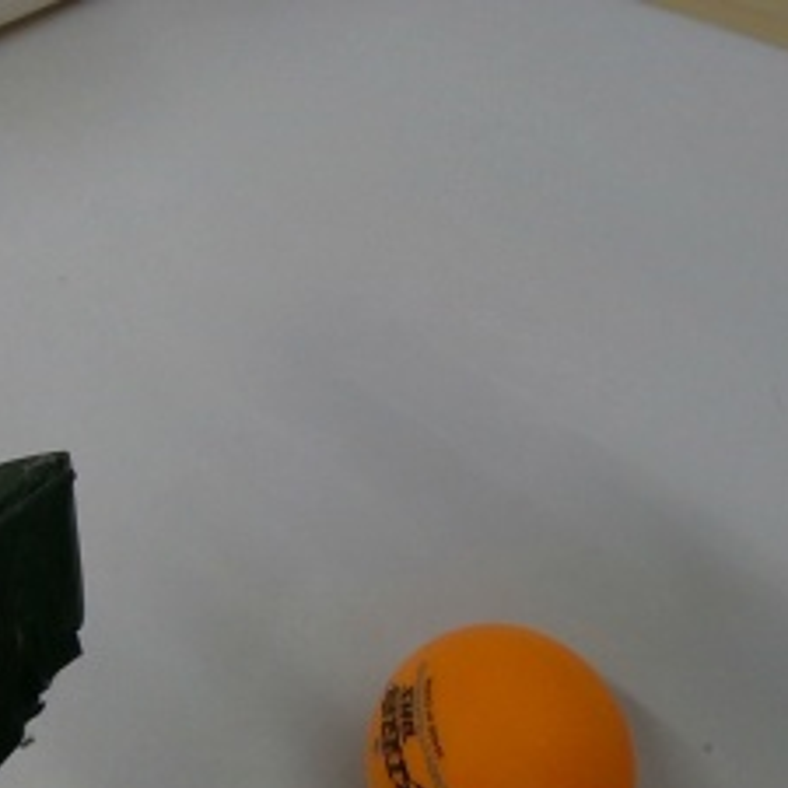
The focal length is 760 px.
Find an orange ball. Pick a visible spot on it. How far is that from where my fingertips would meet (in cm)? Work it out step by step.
Where the fingertips would meet: at (433, 464), depth: about 11.2 cm
Orange ball: at (502, 761), depth: about 10.0 cm
Forward = object depth - fingertip depth = 10.0 - 11.2 = -1.2 cm
Right of the fingertips: about 0.8 cm
Down from the fingertips: about 3.9 cm
Straight-line distance = sqrt(forward^2 + right^2 + down^2) = sqrt((-1.2)^2 + 0.8^2 + 3.9^2) = 4.2 cm
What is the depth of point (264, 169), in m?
0.235
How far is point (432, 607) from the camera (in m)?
0.149
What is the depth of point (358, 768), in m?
0.132
